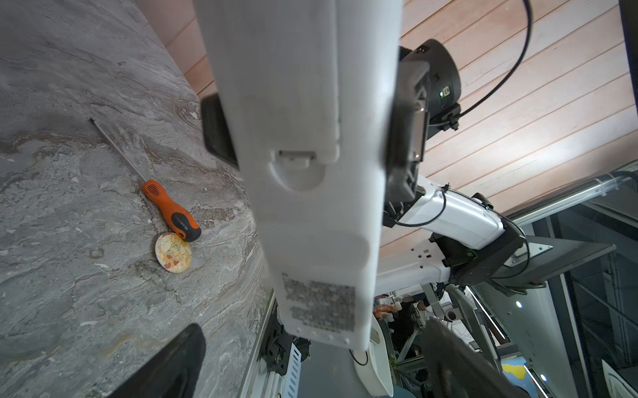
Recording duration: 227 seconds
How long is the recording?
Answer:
227 seconds
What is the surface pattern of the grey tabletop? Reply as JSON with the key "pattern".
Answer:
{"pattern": "marbled, with streaky veins"}
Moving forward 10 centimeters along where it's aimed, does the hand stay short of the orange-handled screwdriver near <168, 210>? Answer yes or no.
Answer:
Yes.
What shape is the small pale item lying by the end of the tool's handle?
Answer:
Round and flat
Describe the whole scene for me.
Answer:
A hand tool and a small pale item lie on a grey tabletop, seen from a camera mounted on a robot or gripper. A large white piece of equipment fills the middle of the view, with more white and black robotic parts and cables behind it. Pale wooden planks and a cluttered room are visible in the background.
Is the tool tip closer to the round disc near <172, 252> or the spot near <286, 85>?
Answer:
The spot near <286, 85>.
